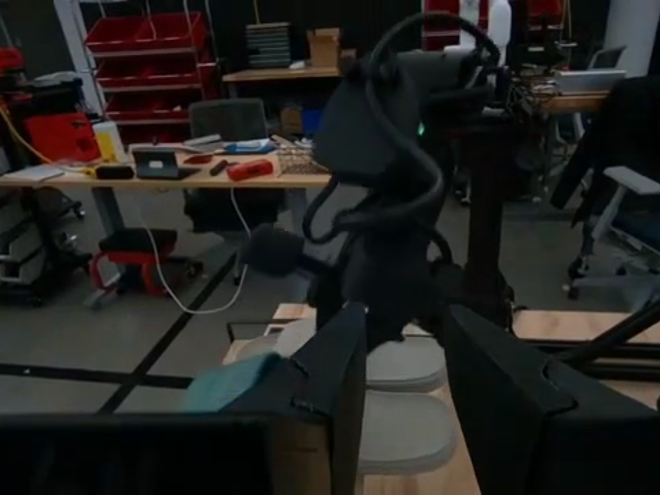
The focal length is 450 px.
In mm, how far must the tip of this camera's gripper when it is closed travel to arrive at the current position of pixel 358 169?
178

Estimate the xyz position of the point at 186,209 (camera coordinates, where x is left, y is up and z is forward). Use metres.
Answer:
(0.817, 0.216, 2.623)

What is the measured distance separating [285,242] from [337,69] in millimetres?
4433

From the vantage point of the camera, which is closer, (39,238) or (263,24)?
(39,238)

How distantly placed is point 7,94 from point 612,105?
9.775 feet

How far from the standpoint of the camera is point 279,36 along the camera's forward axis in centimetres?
454.5

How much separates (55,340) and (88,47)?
3319 millimetres

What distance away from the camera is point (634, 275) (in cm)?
211.5

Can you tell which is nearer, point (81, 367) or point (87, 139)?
point (81, 367)

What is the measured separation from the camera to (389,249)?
311 mm

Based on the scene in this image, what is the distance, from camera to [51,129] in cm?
251.8

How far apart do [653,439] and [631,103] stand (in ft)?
7.388

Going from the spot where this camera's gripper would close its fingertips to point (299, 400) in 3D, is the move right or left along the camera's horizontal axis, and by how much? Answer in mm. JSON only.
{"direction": "left", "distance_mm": 23}

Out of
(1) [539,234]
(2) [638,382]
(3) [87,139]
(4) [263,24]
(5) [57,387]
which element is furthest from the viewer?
(4) [263,24]

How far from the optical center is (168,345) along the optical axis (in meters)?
2.260

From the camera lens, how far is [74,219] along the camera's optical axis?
11.426 feet

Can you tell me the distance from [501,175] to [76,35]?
5.520 meters

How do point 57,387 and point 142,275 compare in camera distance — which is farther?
point 142,275

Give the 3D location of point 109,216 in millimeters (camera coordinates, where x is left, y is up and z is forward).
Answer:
(1303, 183, 2739)

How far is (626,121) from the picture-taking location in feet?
5.947

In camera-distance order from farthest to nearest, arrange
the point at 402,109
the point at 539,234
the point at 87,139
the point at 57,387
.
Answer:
1. the point at 539,234
2. the point at 87,139
3. the point at 57,387
4. the point at 402,109

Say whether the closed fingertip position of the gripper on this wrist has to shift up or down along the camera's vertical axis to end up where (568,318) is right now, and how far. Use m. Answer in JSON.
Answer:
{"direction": "down", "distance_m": 0.115}

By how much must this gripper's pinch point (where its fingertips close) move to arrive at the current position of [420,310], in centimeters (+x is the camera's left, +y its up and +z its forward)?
(-4.4, -2.3, 19.6)

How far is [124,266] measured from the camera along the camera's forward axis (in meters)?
2.721

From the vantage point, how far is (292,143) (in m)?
2.394

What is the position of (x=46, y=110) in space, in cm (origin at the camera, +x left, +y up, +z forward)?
(159.3, 77.1, 262.2)

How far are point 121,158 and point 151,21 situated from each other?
2694 mm
